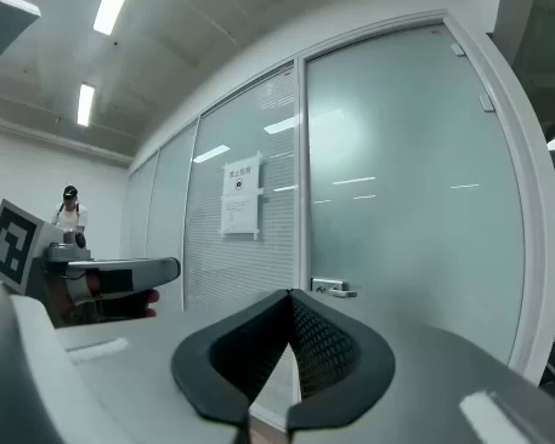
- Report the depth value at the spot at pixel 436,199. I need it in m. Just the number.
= 0.482
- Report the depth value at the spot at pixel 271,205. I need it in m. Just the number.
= 0.885
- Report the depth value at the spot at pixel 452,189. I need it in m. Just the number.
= 0.447
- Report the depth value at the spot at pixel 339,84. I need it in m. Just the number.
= 0.728
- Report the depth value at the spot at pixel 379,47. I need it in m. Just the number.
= 0.592
